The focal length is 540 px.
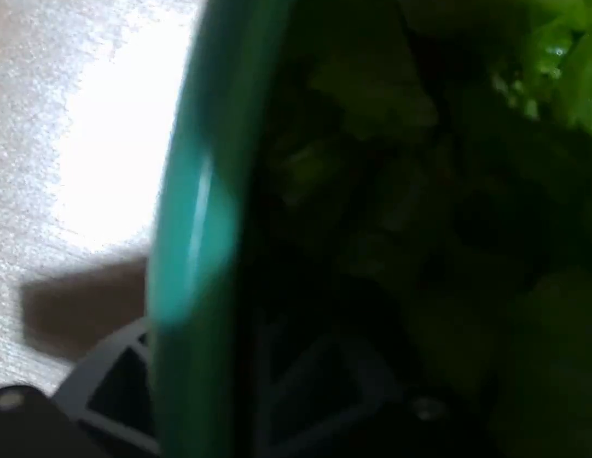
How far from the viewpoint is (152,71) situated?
4.68 inches

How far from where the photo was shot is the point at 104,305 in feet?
0.431

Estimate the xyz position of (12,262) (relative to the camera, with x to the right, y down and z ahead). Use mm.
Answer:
(-70, 10, 127)

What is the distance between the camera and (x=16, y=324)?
0.428ft

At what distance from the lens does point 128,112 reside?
12.1 cm

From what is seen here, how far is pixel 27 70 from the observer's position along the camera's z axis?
0.381 ft

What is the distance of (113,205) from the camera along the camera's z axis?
126 mm

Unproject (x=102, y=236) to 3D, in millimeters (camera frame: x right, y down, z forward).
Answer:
(-47, 3, 127)

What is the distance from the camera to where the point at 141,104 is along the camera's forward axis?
4.74 inches

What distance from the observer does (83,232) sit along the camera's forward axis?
0.126 meters

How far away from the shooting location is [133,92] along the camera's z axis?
12.0 cm

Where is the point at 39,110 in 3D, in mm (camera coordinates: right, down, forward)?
(-61, -27, 119)
